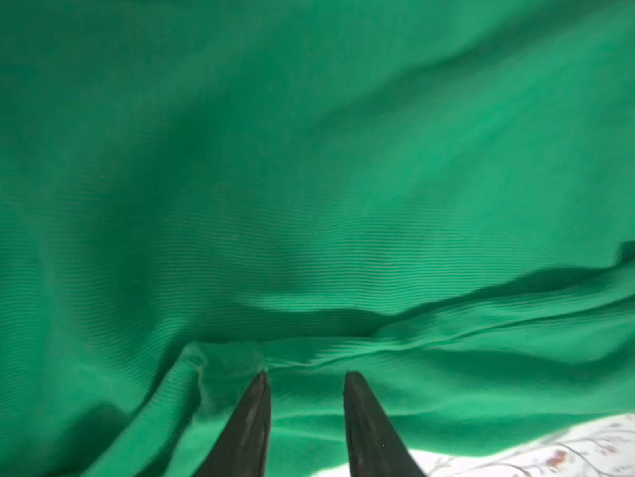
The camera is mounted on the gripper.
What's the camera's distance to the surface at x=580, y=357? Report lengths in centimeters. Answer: 14.7 centimeters.
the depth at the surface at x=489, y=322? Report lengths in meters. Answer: Depth: 0.130 meters.
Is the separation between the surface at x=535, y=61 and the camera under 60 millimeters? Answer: no
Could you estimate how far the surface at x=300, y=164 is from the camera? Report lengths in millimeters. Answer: Around 104 millimeters.
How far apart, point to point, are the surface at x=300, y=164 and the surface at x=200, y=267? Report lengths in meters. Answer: They're about 0.055 meters apart.
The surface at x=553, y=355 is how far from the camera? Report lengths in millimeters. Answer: I'd estimate 144 millimeters.
